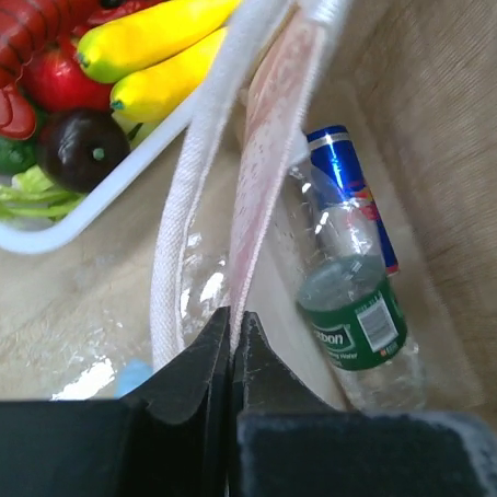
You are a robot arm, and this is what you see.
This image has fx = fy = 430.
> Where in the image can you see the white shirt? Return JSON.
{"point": null}
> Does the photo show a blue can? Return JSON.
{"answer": true}
